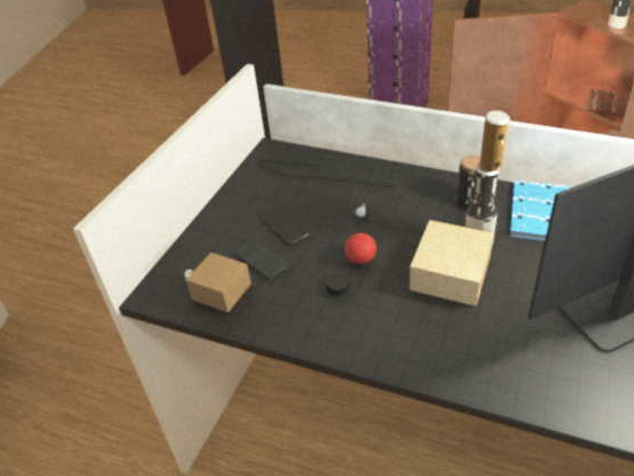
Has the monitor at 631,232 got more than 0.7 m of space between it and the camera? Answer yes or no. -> Yes
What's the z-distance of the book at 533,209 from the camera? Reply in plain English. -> In this image, the depth of the book at 533,209 is roughly 1.59 m.
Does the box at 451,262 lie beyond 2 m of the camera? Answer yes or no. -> No
